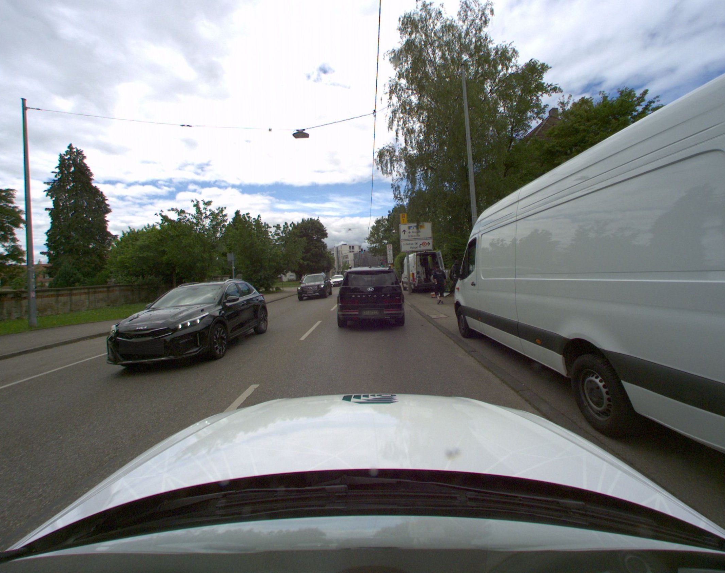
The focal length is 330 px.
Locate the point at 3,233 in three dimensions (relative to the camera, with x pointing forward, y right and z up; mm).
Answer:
(40274, -43933, 6503)

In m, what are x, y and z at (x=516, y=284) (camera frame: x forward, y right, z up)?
(4.31, 2.03, 0.03)

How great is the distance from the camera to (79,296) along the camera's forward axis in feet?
59.2

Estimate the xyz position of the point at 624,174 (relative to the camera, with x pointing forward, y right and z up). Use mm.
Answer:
(2500, 2033, 861)

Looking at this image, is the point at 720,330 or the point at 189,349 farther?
the point at 189,349

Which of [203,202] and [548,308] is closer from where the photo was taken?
[548,308]

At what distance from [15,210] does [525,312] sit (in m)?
55.2

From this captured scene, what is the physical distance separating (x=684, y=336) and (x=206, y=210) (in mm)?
21065

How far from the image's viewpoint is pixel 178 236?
18.6 meters

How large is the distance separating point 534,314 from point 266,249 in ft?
90.9

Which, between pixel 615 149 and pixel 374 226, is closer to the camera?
pixel 615 149

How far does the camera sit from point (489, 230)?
5.34 metres

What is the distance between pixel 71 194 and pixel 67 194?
1.62 feet

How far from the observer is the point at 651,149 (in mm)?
2277

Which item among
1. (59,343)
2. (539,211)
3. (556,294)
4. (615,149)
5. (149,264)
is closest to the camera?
(615,149)

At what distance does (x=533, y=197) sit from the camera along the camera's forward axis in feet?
12.9

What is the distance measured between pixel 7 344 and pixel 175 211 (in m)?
10.7

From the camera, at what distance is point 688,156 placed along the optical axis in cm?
199

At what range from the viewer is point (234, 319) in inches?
274

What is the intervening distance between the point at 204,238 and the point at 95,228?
114 feet

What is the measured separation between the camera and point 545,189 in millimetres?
3666

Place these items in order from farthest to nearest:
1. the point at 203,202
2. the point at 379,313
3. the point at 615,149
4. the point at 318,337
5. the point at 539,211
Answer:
the point at 203,202 > the point at 379,313 > the point at 318,337 > the point at 539,211 > the point at 615,149

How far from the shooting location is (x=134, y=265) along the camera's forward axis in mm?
25211
